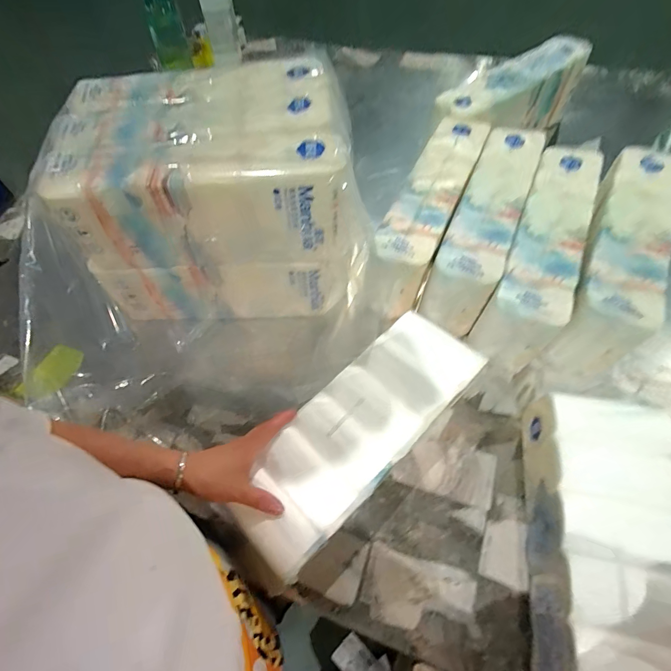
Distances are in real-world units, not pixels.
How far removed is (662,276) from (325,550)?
22.62 inches

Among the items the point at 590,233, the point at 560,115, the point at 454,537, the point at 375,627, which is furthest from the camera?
the point at 560,115

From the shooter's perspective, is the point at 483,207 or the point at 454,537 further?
the point at 483,207

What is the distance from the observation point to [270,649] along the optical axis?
0.406 meters

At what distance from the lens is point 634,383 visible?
0.596 metres

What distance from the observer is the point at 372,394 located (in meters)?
0.482

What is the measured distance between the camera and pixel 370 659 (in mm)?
873

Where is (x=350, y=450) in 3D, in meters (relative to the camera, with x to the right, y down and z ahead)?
(0.018, 0.142, 0.439)

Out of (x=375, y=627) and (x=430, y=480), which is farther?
(x=430, y=480)

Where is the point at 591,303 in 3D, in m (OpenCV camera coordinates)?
(0.332, -0.039, 0.514)

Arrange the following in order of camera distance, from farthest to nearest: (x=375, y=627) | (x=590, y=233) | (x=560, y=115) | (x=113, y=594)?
(x=560, y=115) → (x=590, y=233) → (x=375, y=627) → (x=113, y=594)

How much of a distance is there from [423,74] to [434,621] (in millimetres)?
1252

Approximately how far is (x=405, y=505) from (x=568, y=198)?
1.755ft

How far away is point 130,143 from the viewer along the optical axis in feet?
1.618

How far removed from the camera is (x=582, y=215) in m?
0.606

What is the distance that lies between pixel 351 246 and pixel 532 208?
30.2cm

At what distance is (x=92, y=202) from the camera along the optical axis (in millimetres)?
435

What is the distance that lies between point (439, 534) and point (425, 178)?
0.558 m

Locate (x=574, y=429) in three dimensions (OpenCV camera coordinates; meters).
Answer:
(0.276, 0.112, 0.443)

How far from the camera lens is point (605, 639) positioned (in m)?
0.341

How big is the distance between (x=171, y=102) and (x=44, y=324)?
39.8 centimetres

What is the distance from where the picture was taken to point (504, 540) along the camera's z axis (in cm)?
46.5

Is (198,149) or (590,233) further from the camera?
(590,233)
